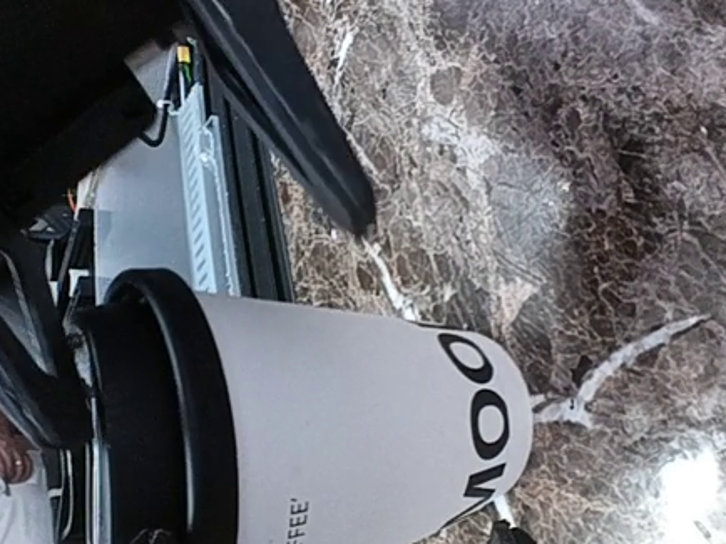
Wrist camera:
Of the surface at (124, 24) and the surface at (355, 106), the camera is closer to the surface at (124, 24).
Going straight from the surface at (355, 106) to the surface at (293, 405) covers 0.178 meters.
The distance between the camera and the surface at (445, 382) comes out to 0.135 meters.
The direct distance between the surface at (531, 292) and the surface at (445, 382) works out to 0.053 meters.
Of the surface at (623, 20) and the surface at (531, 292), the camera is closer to the surface at (623, 20).
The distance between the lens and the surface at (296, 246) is 0.288 meters.
